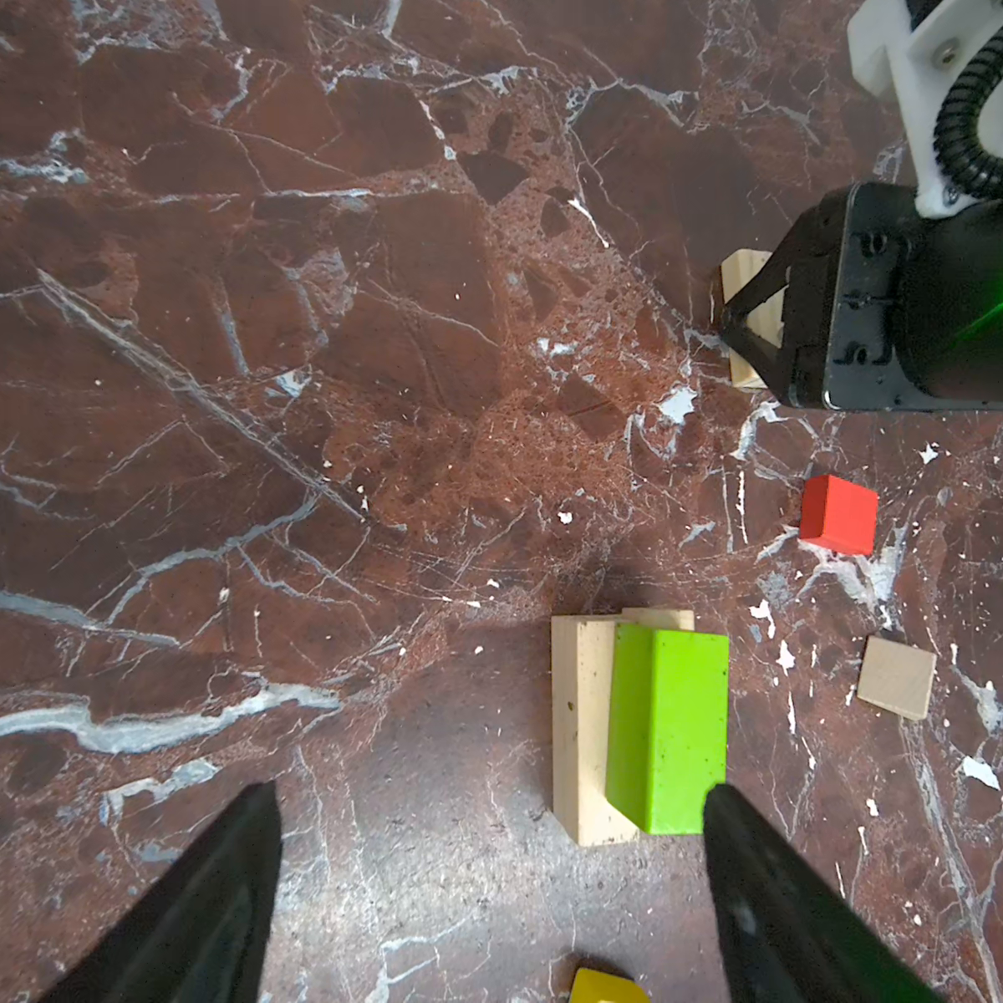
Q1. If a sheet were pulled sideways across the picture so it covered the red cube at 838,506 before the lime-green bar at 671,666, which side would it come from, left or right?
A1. right

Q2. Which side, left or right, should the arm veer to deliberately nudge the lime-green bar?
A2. right

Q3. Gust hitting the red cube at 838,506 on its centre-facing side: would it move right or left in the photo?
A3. right

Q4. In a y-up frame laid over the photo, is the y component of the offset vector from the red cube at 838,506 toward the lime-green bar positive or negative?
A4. negative

